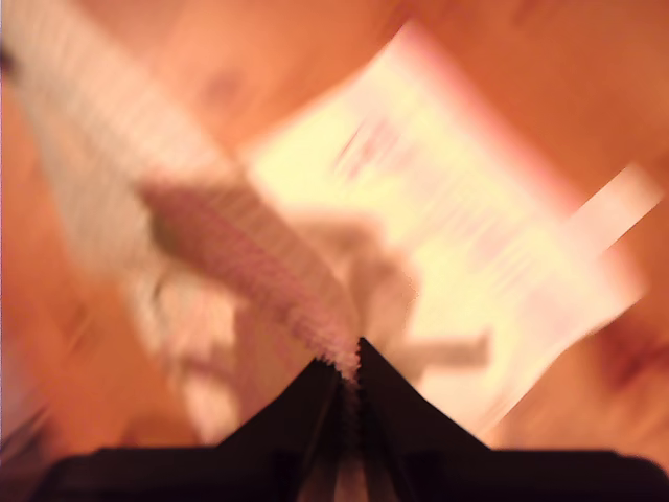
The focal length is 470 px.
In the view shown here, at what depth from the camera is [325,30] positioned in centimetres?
31.8

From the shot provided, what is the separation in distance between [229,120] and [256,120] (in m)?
0.020

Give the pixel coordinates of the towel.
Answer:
[451, 242]

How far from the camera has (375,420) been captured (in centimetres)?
9.3

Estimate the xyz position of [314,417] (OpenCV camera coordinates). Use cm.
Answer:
(-0.5, 3.1, 8.8)

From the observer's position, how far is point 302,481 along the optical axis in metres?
0.074

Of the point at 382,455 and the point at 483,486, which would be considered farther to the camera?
the point at 382,455

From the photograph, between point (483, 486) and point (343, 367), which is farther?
point (343, 367)

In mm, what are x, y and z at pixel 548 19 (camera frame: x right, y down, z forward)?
(135, -151, 311)

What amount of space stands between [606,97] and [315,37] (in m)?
0.190

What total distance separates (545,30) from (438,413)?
0.992 feet

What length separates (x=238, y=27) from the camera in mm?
322

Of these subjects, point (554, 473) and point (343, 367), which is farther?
point (343, 367)

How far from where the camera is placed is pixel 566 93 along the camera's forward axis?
0.303 m

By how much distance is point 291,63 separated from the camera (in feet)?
1.023

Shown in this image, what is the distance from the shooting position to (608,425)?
26.9cm

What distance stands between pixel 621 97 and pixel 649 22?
5.5cm

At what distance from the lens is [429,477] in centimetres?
6.0
